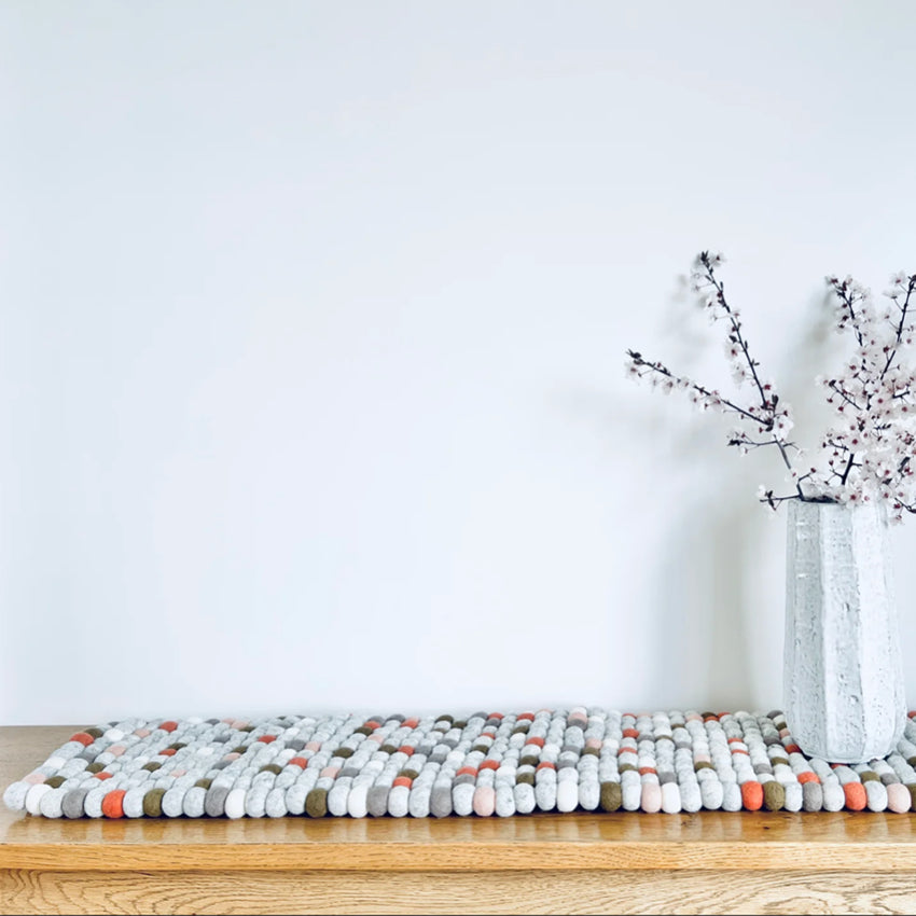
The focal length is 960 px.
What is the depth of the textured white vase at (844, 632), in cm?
112.1
